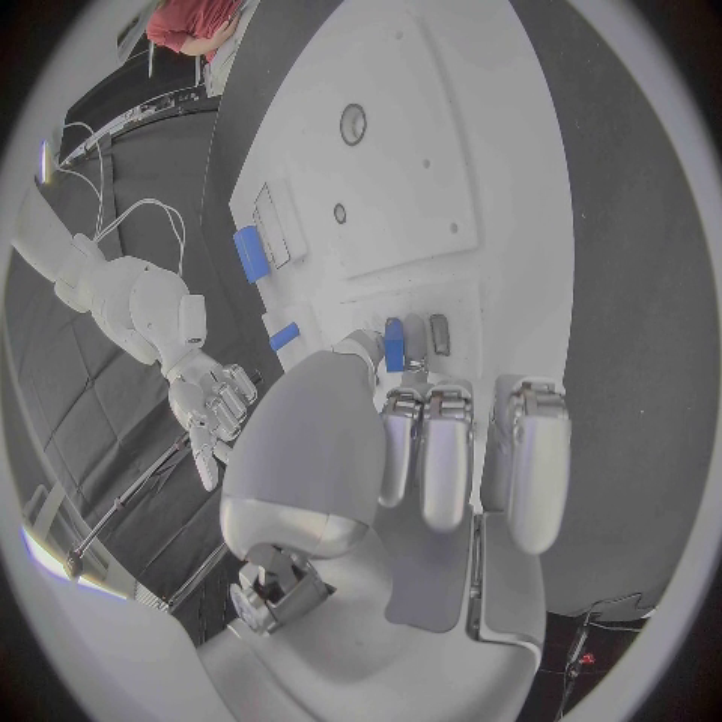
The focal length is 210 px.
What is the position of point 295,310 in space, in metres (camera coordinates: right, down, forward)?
(-0.082, -0.049, 0.232)

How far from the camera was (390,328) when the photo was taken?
13.7 centimetres

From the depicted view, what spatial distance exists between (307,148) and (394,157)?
0.085 m

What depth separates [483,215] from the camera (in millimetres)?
84

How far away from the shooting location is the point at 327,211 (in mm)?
141

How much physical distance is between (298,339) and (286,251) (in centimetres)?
10.1

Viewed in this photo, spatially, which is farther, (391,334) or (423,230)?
(391,334)

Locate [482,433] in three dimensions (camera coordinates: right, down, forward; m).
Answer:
(0.096, 0.047, 0.144)

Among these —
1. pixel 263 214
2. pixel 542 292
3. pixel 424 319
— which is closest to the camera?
pixel 542 292

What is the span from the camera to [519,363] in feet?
0.337

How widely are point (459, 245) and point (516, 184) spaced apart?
40 millimetres

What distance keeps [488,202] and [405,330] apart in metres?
0.081

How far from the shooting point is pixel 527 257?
0.256 ft

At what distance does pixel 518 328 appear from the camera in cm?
9.6

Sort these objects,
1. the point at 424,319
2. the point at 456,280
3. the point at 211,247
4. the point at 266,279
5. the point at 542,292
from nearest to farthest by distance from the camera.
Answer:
the point at 542,292 → the point at 456,280 → the point at 424,319 → the point at 266,279 → the point at 211,247

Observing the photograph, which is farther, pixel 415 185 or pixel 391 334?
pixel 391 334

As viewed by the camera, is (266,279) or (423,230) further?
(266,279)

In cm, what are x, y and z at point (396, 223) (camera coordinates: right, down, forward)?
(2.0, -6.7, 11.1)

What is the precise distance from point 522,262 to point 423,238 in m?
0.056

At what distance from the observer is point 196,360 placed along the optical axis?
217 millimetres

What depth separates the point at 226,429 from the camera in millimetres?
218

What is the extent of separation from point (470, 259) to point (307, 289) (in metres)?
0.170

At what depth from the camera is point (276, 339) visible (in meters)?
0.227
